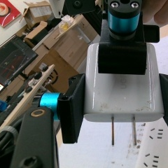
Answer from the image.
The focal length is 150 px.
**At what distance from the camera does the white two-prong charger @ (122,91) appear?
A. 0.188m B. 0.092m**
B. 0.092m

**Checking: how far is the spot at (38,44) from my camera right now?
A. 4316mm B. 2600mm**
B. 2600mm

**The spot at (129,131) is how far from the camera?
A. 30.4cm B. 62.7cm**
A. 30.4cm

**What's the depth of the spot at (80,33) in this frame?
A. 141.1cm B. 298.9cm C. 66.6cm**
B. 298.9cm

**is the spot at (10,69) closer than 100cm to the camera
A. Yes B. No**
B. No

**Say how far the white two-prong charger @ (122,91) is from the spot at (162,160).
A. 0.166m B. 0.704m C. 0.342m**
A. 0.166m

